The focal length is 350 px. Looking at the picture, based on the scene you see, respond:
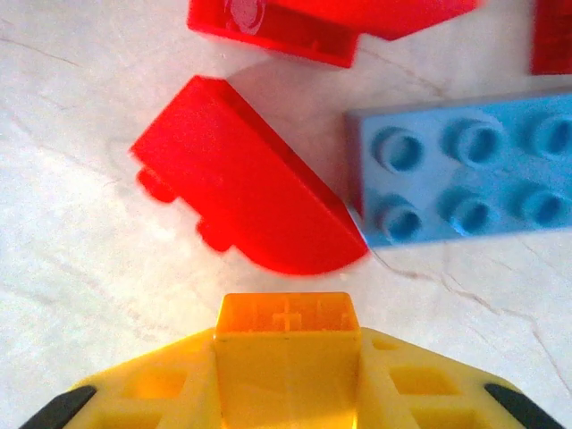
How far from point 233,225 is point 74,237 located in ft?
0.204

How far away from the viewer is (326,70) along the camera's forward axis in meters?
0.088

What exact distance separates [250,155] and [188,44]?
0.137 feet

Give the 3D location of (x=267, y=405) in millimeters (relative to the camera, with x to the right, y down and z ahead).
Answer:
(-3, 42, 78)

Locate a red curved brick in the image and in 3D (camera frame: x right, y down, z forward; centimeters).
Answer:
(246,210), at (-0.7, -0.1, 6.7)

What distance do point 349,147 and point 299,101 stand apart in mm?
17

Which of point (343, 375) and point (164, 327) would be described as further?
point (164, 327)

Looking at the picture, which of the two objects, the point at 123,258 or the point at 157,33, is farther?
the point at 123,258

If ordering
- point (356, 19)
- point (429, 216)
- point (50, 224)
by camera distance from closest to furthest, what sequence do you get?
point (356, 19)
point (429, 216)
point (50, 224)

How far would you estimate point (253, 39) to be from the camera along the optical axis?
6.6 centimetres

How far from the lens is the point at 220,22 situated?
6.4 cm

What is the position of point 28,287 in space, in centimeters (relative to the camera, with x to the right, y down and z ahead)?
(-7.9, 2.2, 10.8)

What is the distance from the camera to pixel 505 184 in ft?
0.255

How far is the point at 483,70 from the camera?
0.291 ft

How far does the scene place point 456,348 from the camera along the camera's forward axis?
0.392 ft

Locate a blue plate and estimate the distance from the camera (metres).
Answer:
(465, 174), 0.077 metres

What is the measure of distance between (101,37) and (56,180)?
4.0 centimetres

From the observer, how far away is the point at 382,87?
90 millimetres

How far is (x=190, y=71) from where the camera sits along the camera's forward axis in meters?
0.088
